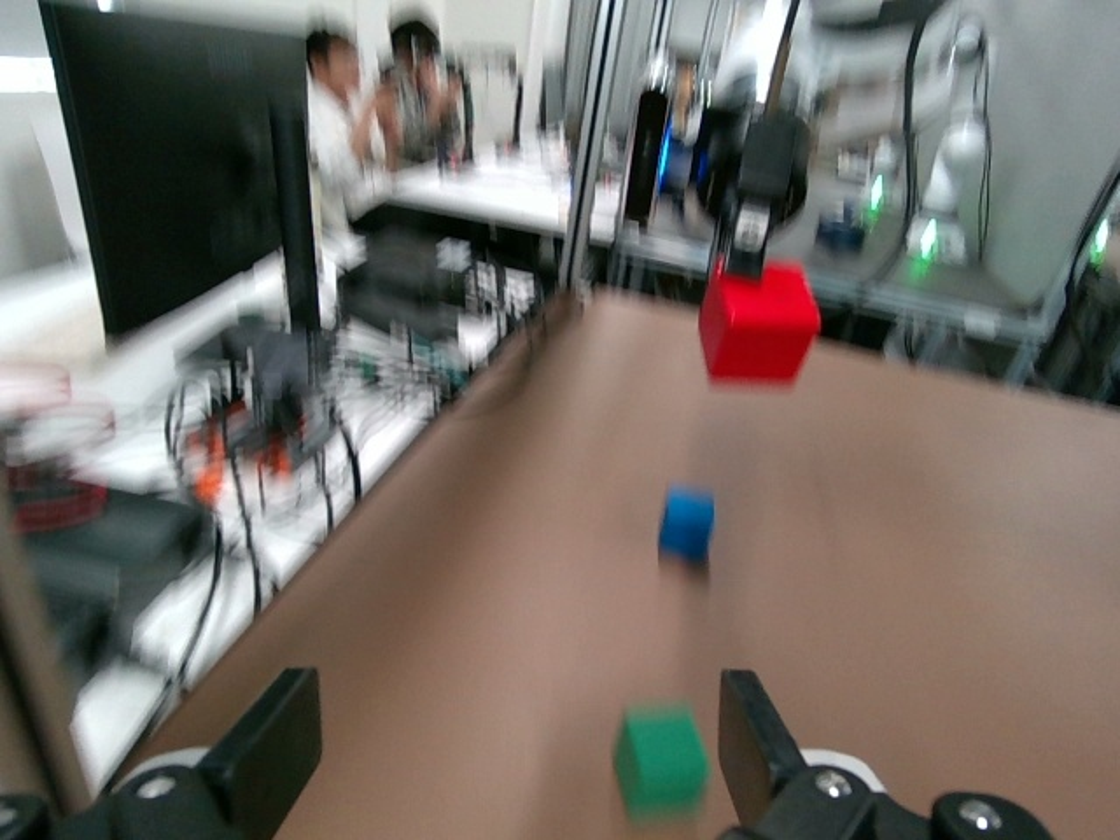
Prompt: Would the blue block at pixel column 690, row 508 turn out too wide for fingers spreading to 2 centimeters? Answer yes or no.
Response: yes

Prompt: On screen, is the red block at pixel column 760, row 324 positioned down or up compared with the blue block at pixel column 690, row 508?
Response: up

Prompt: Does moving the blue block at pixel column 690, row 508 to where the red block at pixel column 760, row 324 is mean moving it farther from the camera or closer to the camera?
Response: closer

